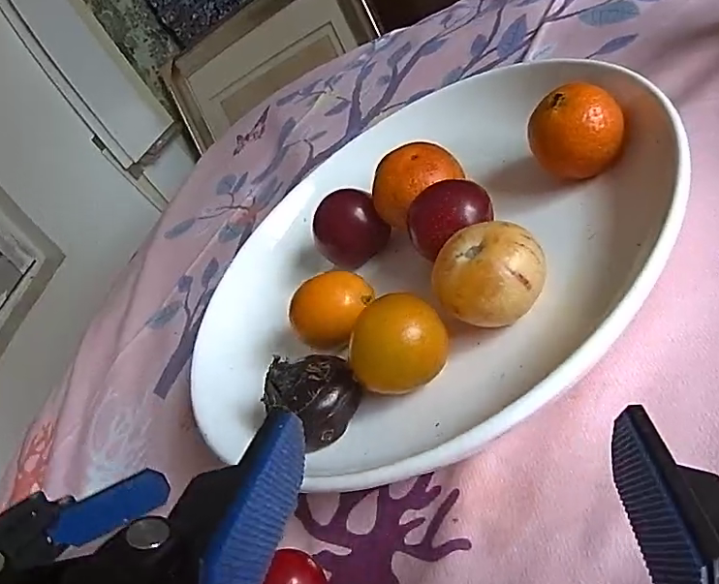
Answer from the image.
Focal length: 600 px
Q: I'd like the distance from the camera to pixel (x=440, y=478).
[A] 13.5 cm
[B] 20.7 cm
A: B
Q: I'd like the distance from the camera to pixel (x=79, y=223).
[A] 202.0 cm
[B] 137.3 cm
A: B
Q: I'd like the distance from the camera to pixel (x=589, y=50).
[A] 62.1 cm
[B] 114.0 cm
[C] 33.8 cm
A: C
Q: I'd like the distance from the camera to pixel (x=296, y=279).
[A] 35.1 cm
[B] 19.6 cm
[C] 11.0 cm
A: A
